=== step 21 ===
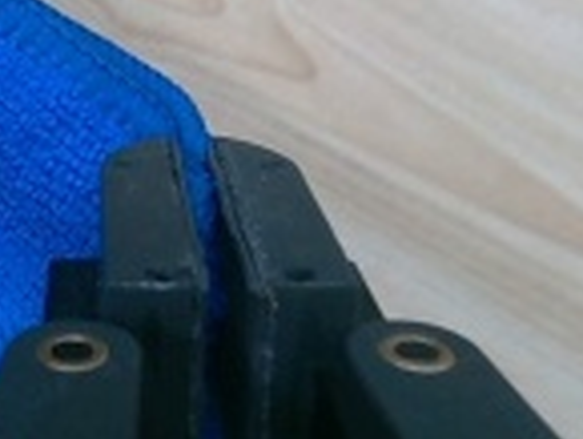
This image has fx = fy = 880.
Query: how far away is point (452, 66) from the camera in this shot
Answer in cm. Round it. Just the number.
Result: 19
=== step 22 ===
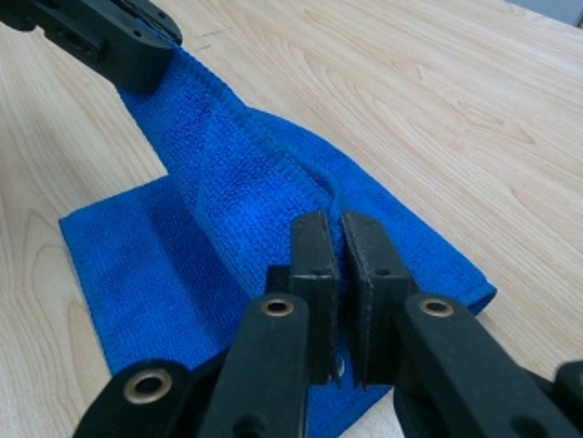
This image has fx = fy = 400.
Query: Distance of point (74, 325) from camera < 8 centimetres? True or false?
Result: false
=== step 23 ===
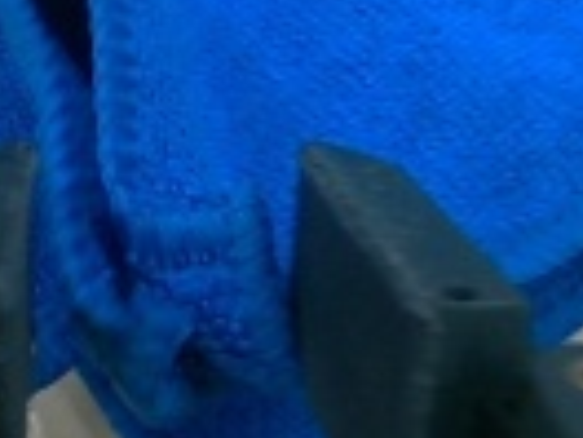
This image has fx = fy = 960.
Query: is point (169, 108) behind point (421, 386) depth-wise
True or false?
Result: true
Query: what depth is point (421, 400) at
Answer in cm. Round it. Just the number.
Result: 7
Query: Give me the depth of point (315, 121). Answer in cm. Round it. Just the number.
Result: 12
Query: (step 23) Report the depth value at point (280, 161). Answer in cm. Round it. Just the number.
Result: 12
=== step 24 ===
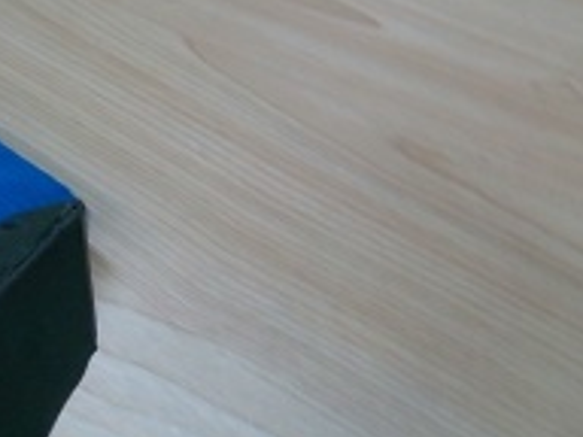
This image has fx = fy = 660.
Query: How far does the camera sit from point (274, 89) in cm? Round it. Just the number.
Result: 24
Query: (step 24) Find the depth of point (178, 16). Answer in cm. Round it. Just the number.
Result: 26
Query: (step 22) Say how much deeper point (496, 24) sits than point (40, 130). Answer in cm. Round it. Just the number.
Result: 10
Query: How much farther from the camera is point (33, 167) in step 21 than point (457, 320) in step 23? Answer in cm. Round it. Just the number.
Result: 3
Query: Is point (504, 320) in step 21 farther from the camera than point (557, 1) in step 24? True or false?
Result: false
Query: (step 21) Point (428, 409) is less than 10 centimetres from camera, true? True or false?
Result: true
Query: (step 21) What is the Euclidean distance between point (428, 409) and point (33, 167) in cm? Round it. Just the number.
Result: 6
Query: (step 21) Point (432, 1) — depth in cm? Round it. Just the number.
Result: 20
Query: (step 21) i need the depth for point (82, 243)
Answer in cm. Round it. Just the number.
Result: 10
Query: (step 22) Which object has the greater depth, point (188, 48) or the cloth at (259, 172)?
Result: point (188, 48)
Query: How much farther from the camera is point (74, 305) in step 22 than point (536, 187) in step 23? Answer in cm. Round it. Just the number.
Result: 7
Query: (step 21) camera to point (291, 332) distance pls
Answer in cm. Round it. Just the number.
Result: 8
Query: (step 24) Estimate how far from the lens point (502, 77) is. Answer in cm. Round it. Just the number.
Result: 24
